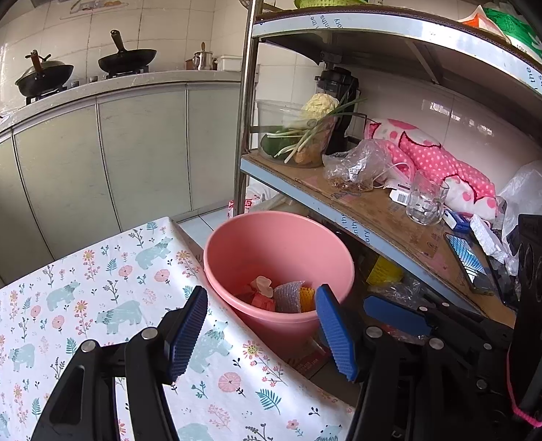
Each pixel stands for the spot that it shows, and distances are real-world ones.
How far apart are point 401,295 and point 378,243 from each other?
10.40 inches

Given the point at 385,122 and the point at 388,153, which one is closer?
the point at 388,153

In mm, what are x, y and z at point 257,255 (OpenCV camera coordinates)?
(-26, 69, 441)

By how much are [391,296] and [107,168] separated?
1.115m

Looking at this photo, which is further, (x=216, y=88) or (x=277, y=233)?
(x=216, y=88)

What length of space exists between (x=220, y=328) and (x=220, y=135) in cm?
100.5

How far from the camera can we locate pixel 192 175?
3.464 ft

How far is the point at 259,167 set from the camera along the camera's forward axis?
57.2 cm

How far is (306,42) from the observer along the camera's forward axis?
1.788ft

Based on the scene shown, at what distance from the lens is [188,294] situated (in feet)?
0.828

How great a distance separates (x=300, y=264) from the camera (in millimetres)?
443

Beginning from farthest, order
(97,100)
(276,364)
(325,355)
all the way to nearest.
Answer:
(97,100)
(325,355)
(276,364)

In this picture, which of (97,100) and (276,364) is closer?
(276,364)

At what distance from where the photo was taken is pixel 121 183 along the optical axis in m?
0.810

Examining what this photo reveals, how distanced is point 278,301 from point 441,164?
1.740 ft

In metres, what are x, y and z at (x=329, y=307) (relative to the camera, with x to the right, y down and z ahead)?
(0.028, 0.040, 0.097)

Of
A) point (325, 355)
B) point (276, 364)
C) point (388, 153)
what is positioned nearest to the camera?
point (276, 364)

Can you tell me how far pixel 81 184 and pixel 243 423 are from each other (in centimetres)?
98.6

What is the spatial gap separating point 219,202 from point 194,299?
120.4 cm

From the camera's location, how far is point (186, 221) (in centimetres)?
117.6

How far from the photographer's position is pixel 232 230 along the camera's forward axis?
378mm

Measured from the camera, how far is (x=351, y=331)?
0.252ft

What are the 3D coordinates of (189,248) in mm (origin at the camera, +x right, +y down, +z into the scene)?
(-127, 42, 334)
